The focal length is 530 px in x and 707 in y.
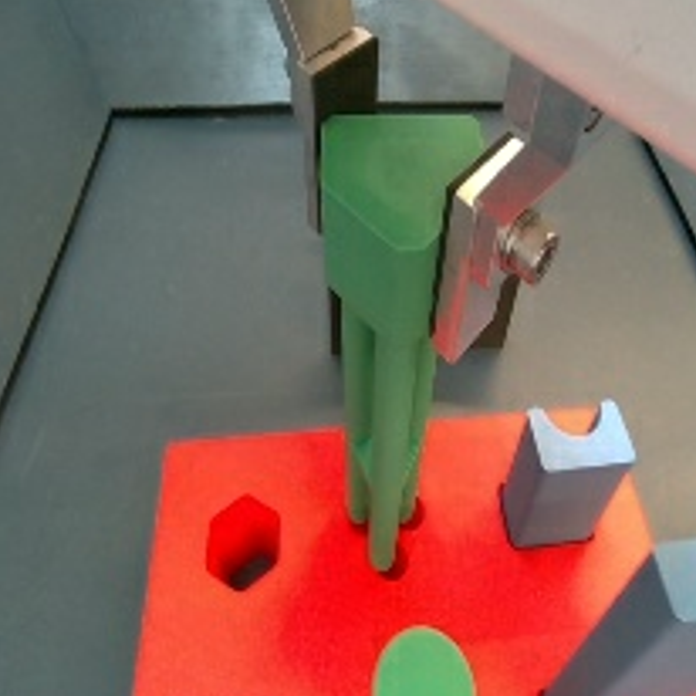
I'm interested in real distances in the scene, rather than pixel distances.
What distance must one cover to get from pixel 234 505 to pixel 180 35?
0.380 meters

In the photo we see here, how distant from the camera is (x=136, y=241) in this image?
1.384ft

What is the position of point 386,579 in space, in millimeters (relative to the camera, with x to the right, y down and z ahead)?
(17, 77, 233)

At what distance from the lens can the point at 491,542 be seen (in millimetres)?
239

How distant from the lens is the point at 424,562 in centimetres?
23.5

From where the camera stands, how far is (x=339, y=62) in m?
0.136

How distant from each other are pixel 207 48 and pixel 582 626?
468 mm

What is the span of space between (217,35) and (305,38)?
0.414 metres

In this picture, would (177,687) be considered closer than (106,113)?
Yes

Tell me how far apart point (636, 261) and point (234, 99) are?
14.40 inches

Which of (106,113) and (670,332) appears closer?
(670,332)

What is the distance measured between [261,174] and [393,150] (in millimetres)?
342

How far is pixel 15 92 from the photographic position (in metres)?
0.422

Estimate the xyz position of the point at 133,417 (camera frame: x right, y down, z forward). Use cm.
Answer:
(-13.6, 3.3, 33.6)

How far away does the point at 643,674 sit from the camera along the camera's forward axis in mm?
147

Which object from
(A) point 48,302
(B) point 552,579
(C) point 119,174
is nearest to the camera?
(B) point 552,579

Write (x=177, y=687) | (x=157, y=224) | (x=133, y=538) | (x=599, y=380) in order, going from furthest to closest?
(x=157, y=224) > (x=599, y=380) > (x=133, y=538) > (x=177, y=687)

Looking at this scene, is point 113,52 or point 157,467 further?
point 113,52

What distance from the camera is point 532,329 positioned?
37.2 centimetres

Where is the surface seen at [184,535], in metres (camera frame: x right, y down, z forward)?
(-0.075, 0.065, 0.243)

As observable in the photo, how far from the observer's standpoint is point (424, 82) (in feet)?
1.647

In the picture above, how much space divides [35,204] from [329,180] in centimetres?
35.3

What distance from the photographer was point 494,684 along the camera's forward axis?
0.209 m
